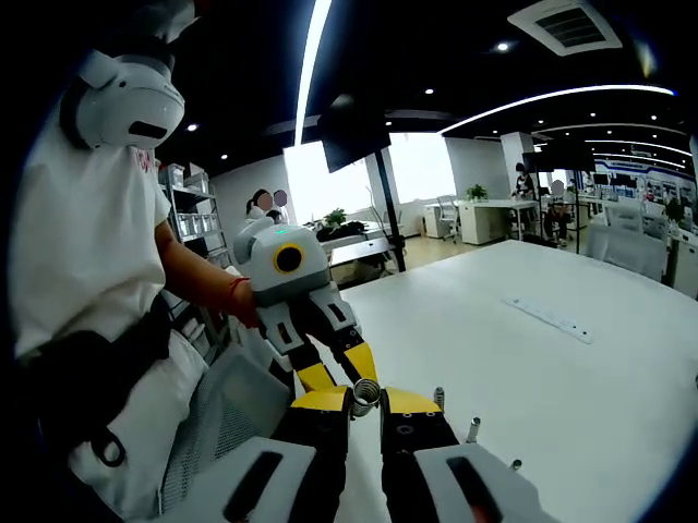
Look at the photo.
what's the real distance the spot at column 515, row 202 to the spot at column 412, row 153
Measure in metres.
Just about 2.56 metres.
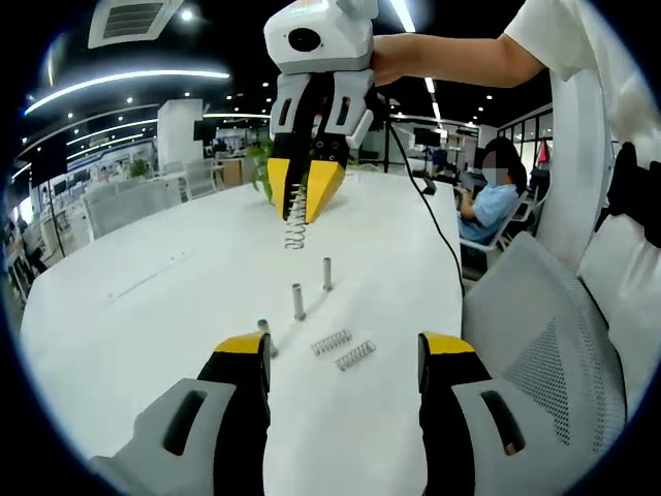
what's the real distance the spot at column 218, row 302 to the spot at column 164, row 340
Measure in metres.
Just about 0.12 metres.
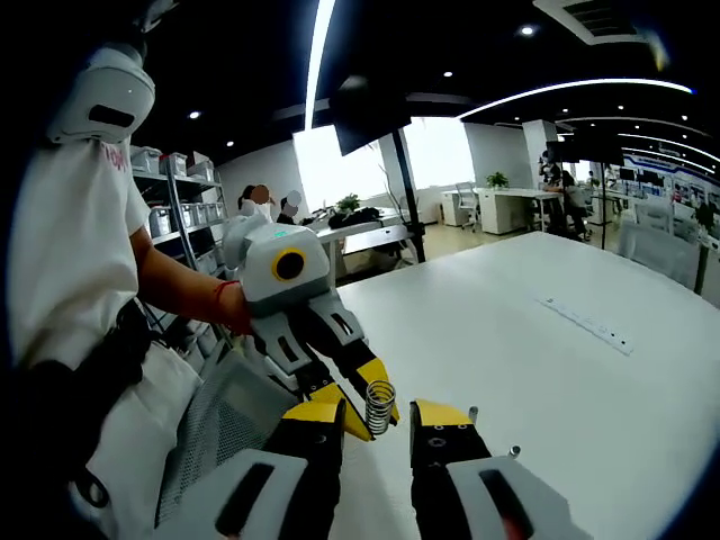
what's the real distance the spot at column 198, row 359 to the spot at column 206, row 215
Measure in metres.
Just about 1.56 metres.
